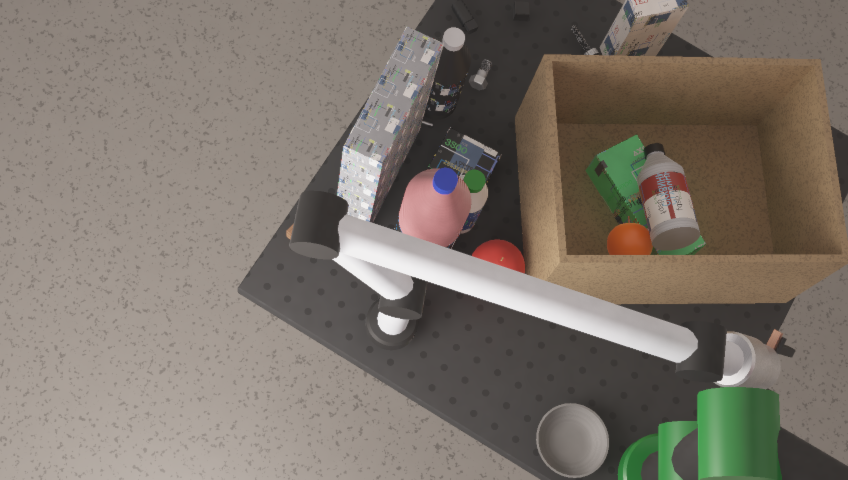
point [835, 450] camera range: 2.5 meters
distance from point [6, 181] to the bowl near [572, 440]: 1.4 meters
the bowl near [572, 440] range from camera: 1.7 meters
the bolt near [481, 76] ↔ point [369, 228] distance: 0.6 meters
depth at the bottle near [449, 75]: 1.7 meters
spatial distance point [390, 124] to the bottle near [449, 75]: 0.2 meters
